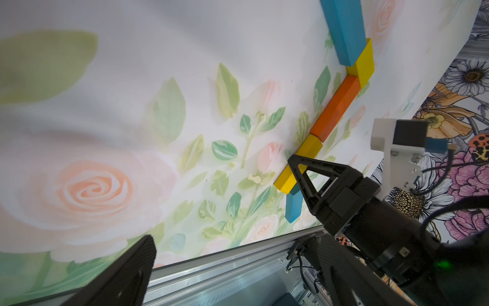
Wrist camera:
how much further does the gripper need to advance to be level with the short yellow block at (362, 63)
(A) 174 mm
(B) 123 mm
(A) 174 mm

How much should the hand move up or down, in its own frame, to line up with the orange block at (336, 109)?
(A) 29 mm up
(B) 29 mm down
(A) 29 mm up

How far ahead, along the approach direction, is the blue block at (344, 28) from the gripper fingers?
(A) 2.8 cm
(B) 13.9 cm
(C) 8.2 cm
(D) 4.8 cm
(B) 13.9 cm

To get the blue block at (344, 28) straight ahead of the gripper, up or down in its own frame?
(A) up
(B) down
(A) up

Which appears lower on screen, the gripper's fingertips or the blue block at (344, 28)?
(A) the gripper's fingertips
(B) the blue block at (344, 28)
(A) the gripper's fingertips

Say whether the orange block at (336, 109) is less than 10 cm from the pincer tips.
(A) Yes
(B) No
(B) No

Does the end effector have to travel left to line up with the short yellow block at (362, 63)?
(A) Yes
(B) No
(B) No

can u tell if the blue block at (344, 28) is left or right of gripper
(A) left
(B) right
(B) right

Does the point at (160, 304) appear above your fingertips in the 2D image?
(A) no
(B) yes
(A) no

